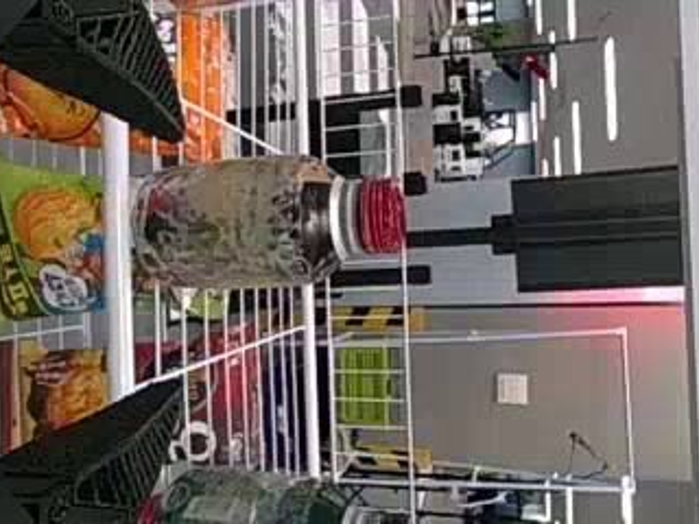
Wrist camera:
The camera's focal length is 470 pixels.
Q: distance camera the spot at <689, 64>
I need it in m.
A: roughly 0.376m
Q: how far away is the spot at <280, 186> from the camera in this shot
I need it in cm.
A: roughly 22.1cm
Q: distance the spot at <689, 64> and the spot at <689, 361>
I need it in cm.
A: roughly 24.9cm
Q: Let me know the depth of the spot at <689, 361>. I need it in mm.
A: roughly 386mm
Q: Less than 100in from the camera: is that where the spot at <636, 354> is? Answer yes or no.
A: yes
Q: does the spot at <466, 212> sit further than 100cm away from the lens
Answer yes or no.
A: yes
